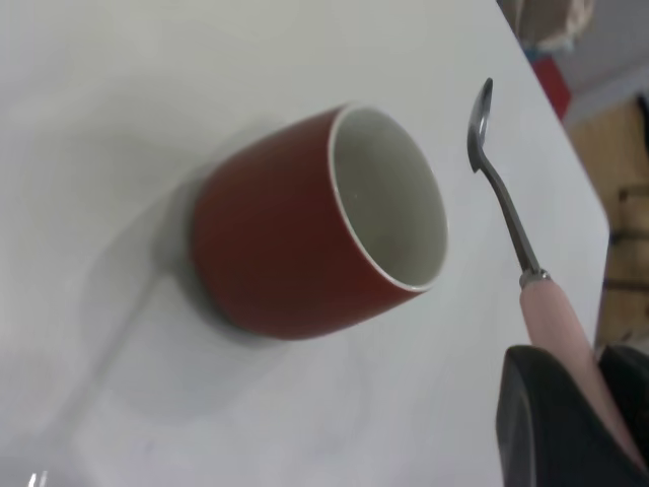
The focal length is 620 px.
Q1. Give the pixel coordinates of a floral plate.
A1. I can't tell, because I don't see any floral plate.

